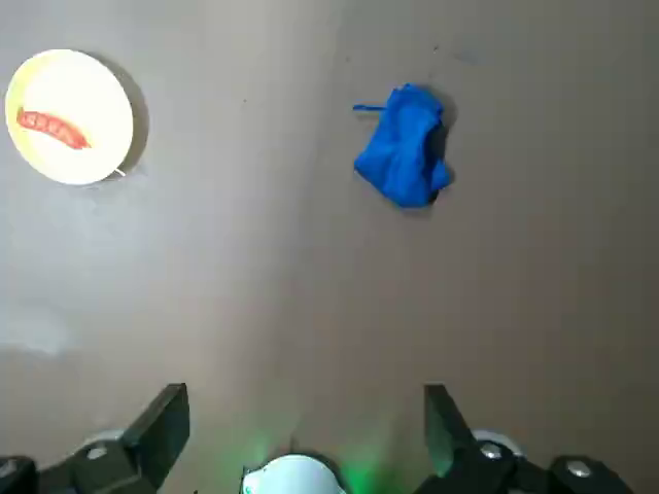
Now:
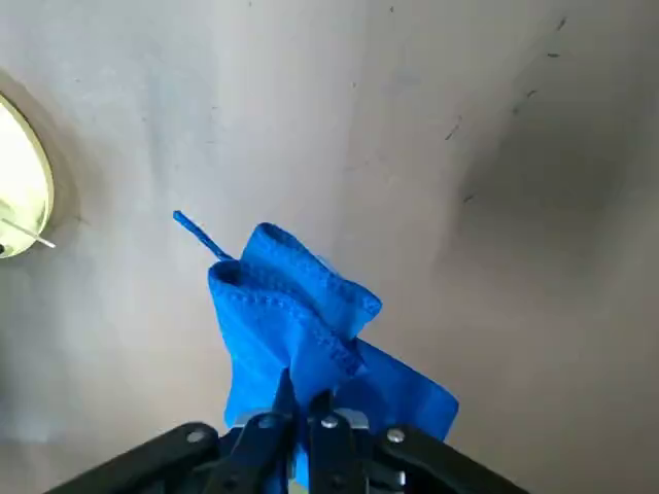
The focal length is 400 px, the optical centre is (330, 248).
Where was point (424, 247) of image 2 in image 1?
[361, 193]
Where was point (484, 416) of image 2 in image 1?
[400, 327]
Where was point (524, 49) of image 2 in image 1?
[413, 83]
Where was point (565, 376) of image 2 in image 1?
[451, 293]
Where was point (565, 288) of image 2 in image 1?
[445, 226]
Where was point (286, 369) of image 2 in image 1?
moved
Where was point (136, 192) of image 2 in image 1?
[185, 146]
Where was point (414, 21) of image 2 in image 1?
[358, 63]
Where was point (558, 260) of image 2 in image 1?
[440, 206]
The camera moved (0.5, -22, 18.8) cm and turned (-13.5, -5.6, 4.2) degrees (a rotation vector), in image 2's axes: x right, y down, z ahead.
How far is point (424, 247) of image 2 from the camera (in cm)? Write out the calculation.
Match in image 1: (361, 193)
Lens distortion: small
With the camera's turn undone = (361, 193) rotated by (13.5, 5.6, -4.2) degrees = (396, 87)
Shift in y = 87 - 247 = -160 px
Pixels from centre = 87 - 248 = -161 px
Depth = (focal length * move down - pixels from centre * move ahead) / shift = (400 * (-22) - (-161) * 18.8) / (-160) = (-8800 - (-3026.8)) / (-160) = -5773.2 / (-160) = 36.1 cm
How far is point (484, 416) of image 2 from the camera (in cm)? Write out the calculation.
Match in image 1: (400, 327)
Lens distortion: small
With the camera's turn undone = (400, 327) rotated by (13.5, 5.6, -4.2) degrees = (442, 226)
Shift in y = 226 - 416 = -190 px
Pixels from centre = 226 - 248 = -22 px
Depth = (focal length * move down - pixels from centre * move ahead) / shift = (400 * (-22) - (-22) * 18.8) / (-190) = (-8800 - (-413.6)) / (-190) = -8386.4 / (-190) = 44.1 cm
